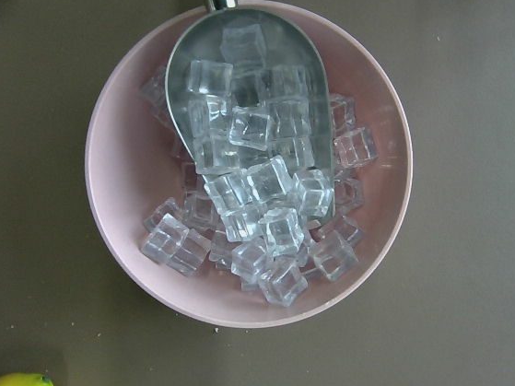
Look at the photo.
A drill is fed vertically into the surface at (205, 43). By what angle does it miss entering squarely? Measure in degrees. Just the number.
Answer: 52
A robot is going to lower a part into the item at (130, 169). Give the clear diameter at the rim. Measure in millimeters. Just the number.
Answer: 193
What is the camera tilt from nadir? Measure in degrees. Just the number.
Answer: 2
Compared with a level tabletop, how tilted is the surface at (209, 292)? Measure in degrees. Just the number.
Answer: 75
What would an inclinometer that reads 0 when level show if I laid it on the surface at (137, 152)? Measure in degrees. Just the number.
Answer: 70
